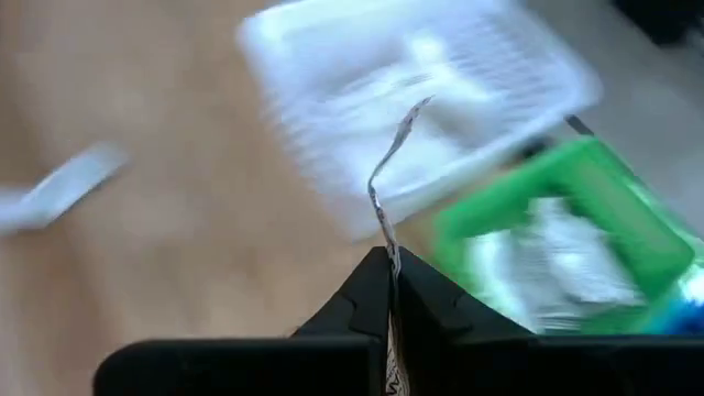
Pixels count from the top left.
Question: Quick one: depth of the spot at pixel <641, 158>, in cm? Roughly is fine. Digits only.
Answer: 137

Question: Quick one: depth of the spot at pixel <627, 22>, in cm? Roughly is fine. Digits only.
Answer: 179

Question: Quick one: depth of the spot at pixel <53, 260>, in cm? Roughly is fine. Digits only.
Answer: 20

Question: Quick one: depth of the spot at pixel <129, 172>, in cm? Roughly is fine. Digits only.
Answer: 24

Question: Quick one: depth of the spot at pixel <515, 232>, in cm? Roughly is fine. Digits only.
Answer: 25

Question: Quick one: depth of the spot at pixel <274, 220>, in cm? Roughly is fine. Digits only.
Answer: 24

